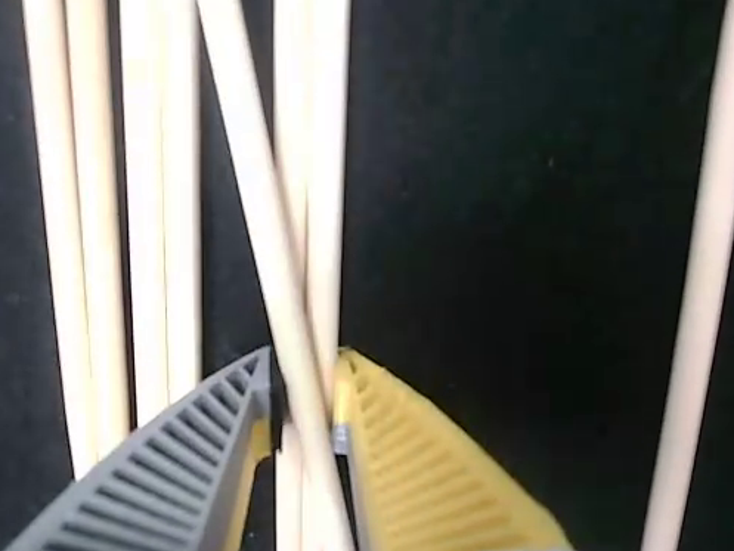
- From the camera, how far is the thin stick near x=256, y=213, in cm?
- That's 10.8 cm.
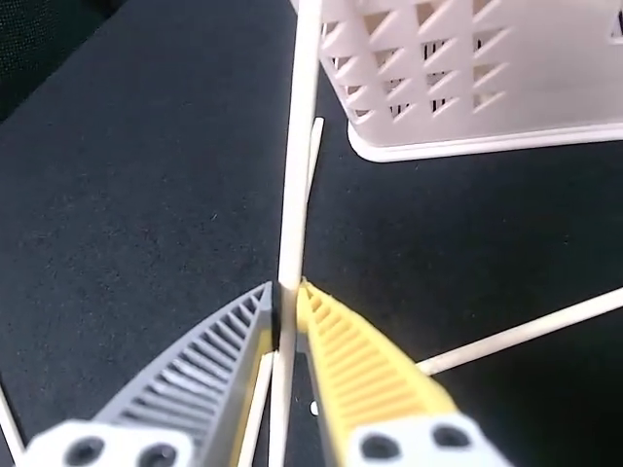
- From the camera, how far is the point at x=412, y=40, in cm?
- That's 14.6 cm.
